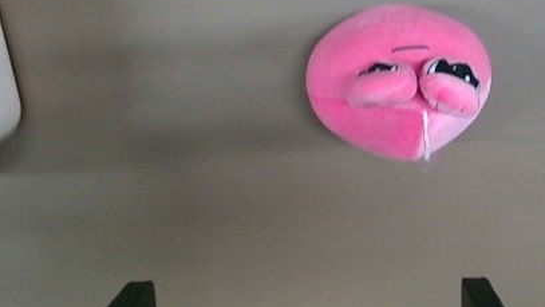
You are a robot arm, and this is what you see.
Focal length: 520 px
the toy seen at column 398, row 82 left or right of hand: Right
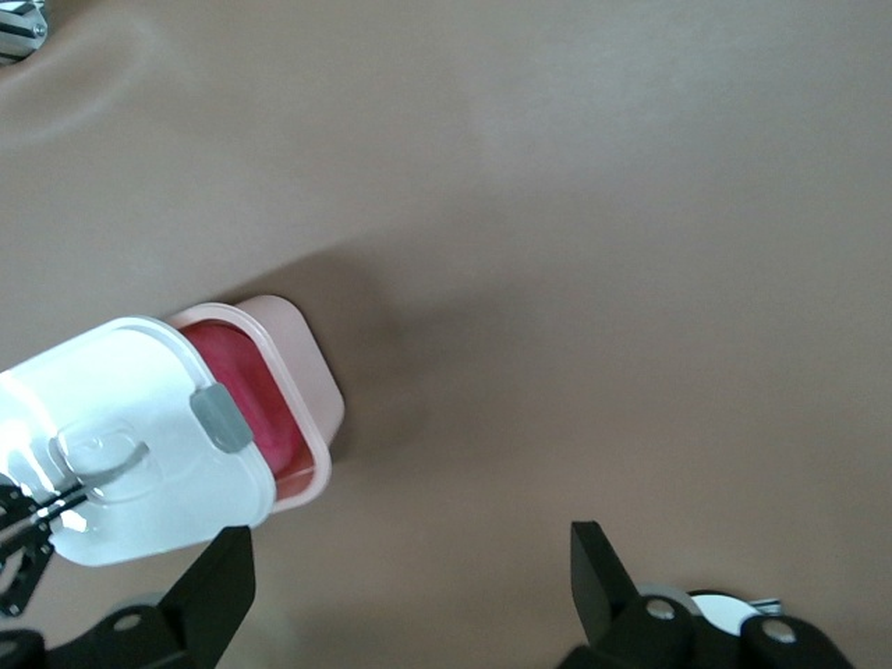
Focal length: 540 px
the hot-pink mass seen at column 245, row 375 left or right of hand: Left
